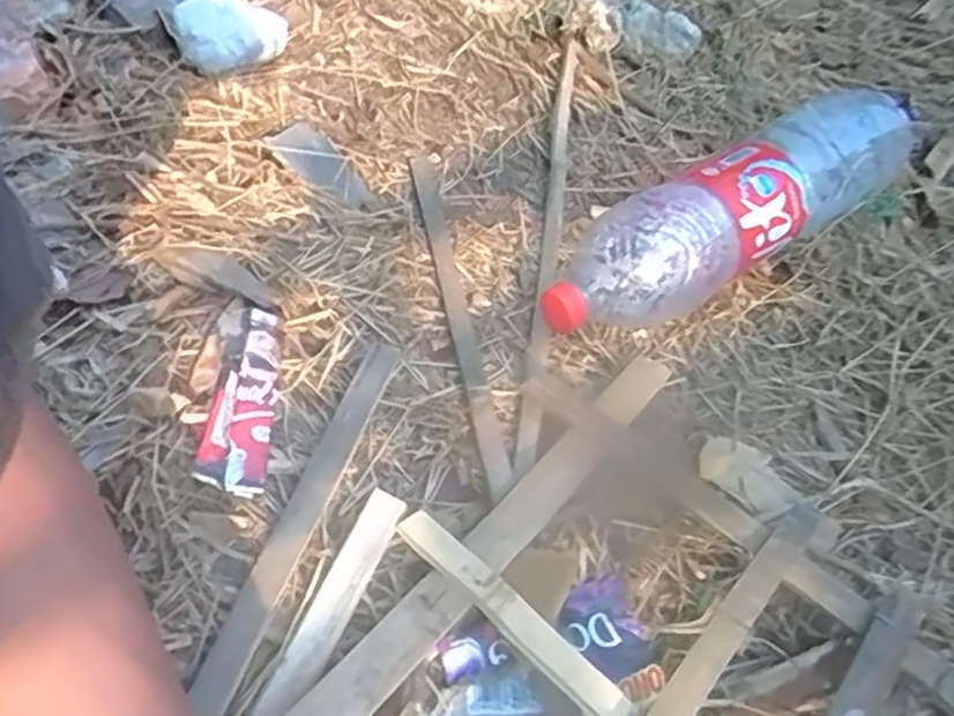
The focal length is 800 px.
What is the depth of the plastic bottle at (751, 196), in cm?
56.0
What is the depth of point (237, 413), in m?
0.432
